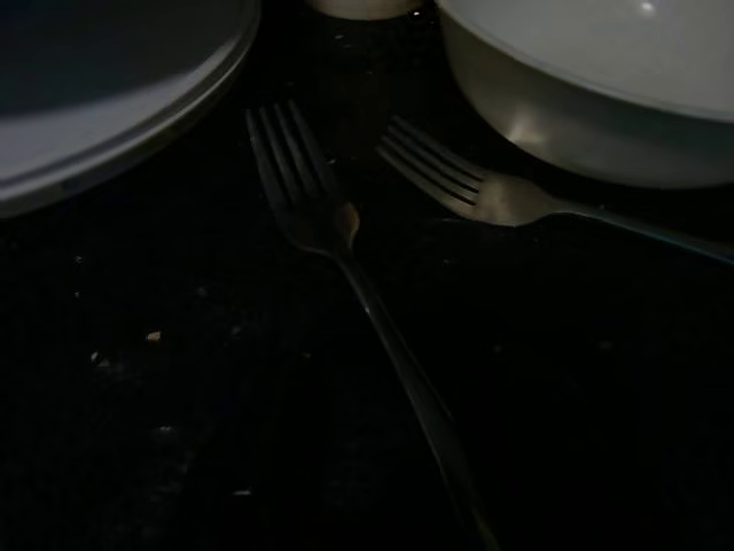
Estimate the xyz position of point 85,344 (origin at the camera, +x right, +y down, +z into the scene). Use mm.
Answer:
(-71, 17, 114)

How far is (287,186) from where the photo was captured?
0.148 meters

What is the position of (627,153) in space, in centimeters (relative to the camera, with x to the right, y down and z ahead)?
(6.8, -3.3, 12.2)

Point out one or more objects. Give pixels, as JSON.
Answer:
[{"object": "white bowl", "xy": [596, 80]}]

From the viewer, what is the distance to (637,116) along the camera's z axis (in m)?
0.108

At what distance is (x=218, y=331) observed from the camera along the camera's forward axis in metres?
0.114

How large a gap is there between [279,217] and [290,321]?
41 mm

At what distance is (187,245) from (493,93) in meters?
0.102

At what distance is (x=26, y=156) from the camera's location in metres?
0.139

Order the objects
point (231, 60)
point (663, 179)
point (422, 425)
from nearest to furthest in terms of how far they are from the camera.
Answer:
point (422, 425) → point (663, 179) → point (231, 60)

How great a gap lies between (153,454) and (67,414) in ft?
0.086

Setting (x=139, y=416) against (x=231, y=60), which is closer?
(x=139, y=416)

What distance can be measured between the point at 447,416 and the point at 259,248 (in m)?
0.074

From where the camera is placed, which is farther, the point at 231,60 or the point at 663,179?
the point at 231,60

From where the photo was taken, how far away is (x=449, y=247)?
138 mm

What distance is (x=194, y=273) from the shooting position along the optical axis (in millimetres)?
130

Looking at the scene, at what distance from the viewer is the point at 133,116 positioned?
0.149 metres

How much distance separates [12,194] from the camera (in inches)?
5.22
